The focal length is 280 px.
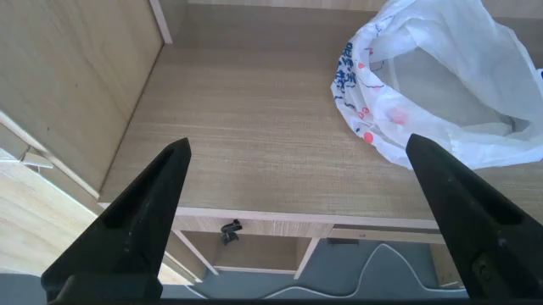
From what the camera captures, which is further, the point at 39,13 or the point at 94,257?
the point at 39,13

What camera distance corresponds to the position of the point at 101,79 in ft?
1.167

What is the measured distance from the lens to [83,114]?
1.072 ft

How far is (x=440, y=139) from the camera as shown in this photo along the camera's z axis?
0.317 meters

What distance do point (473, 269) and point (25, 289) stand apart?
138.5 cm

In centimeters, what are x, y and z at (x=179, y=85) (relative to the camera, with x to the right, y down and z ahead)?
(-15.8, -12.7, 46.7)

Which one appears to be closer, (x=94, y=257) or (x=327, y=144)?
(x=94, y=257)

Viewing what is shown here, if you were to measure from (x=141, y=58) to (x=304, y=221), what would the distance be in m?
0.365

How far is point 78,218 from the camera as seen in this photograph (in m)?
0.386

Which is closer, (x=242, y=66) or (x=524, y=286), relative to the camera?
(x=524, y=286)

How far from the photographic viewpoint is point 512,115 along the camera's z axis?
395mm

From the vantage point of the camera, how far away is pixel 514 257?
69mm

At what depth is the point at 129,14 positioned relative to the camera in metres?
0.405

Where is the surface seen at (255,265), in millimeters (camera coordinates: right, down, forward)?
(-54, 325, 868)

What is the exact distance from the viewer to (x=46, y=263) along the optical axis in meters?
0.626

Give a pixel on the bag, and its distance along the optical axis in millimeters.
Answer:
(450, 85), 479 millimeters

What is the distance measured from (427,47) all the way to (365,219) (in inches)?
14.03

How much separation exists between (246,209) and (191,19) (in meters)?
0.434
